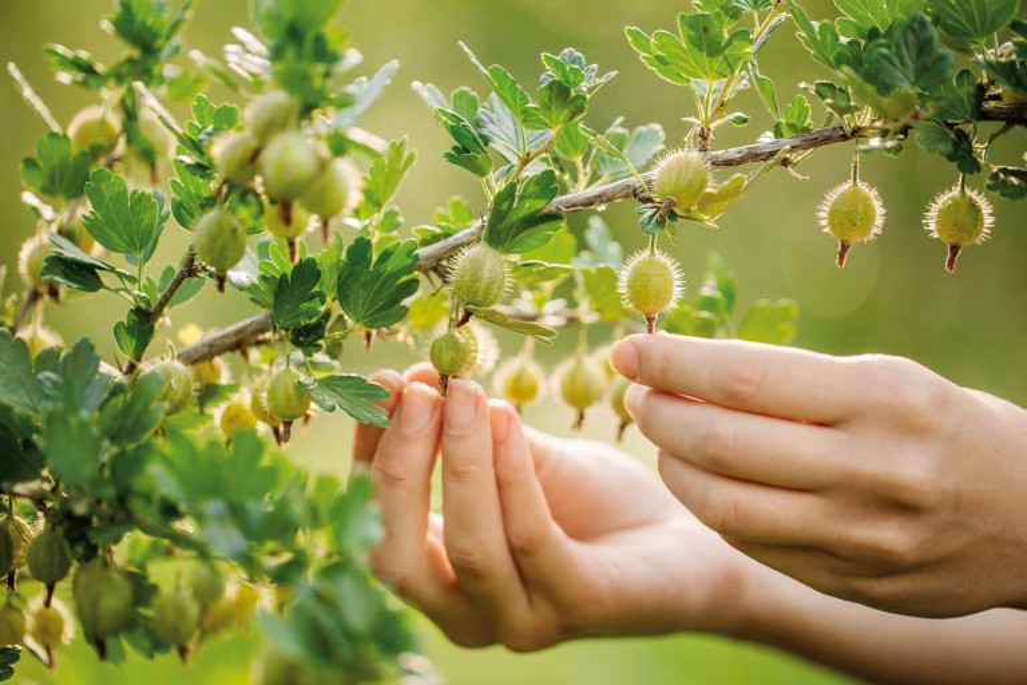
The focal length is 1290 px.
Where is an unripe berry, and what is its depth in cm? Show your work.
Pixel: (959, 221)
Opposite edges: (946, 268), (974, 190)
Size in pixels = sqrt((974 - 946)^2 + (268 - 190)^2) = 83 px
True size ≈ 2.1 cm
Depth = focal length * true size / size in pixels = 1290 * 2.1 / 83 = 32.6 cm
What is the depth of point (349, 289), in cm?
30.7
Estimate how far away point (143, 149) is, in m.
0.357
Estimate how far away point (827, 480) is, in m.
0.310
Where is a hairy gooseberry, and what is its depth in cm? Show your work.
Pixel: (852, 213)
Opposite edges: (841, 266), (857, 161)
Size in pixels = sqrt((857 - 841)^2 + (266 - 161)^2) = 106 px
True size ≈ 2.8 cm
Depth = focal length * true size / size in pixels = 1290 * 2.8 / 106 = 34.1 cm
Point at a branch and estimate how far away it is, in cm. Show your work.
Pixel: (587, 204)
Opposite edges: (179, 357), (1022, 110)
Size in pixels = sqrt((1022 - 179)^2 + (357 - 110)^2) = 878 px
True size ≈ 21.8 cm
Depth = focal length * true size / size in pixels = 1290 * 21.8 / 878 = 32.0 cm
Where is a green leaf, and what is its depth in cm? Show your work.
Pixel: (693, 48)
Opposite edges: (635, 50), (752, 46)
Size in pixels = sqrt((752 - 635)^2 + (50 - 46)^2) = 117 px
True size ≈ 2.8 cm
Depth = focal length * true size / size in pixels = 1290 * 2.8 / 117 = 30.9 cm
